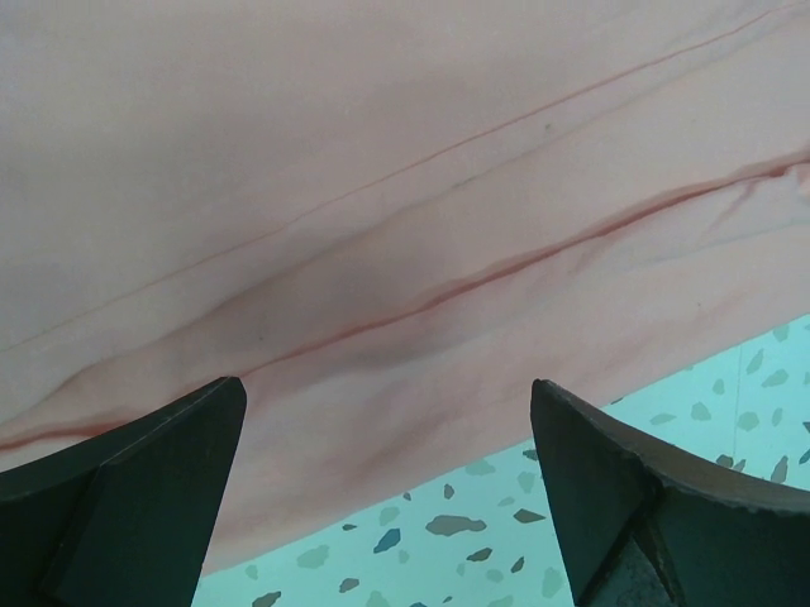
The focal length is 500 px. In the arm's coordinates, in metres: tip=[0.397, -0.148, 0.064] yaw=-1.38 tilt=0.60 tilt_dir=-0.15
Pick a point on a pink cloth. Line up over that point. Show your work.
Pink cloth: pixel (392, 214)
Where the gripper would land: (361, 333)
Error right in the picture ≈ 0.013 m
Error up in the picture ≈ 0.046 m
Picture right, in the arm's axes = (cos(yaw), sin(yaw)) = (cos(-1.38), sin(-1.38)) = (0.190, -0.982)
Picture up, in the arm's axes = (-sin(yaw), cos(yaw)) = (0.982, 0.190)
Move = error right · picture right + error up · picture up = 0.013 · (0.190, -0.982) + 0.046 · (0.982, 0.190) = (0.048, -0.004) m
Target = tip + move = (0.397, -0.148) + (0.048, -0.004) = (0.445, -0.152) m
Length of the move = √(0.048² + (-0.004)²) = 0.048 m
Lined up to begin with (within 0.02 m)? 0.048 ≥ 0.02, so no
